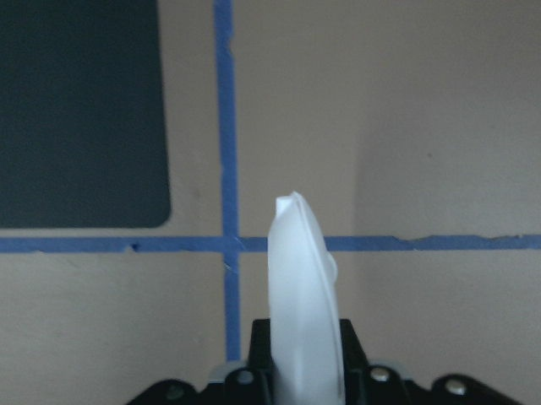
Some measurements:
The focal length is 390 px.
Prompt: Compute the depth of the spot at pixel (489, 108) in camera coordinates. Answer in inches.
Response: Approx. 9.0 inches

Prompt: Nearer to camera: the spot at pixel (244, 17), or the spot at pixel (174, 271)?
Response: The spot at pixel (244, 17)

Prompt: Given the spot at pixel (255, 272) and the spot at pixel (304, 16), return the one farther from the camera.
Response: The spot at pixel (255, 272)

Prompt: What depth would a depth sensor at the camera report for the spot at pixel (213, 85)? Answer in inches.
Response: Approx. 8.5 inches

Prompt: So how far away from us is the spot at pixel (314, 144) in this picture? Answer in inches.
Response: Approx. 8.9 inches

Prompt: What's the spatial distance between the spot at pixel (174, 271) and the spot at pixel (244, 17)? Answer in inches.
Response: Approx. 6.0 inches

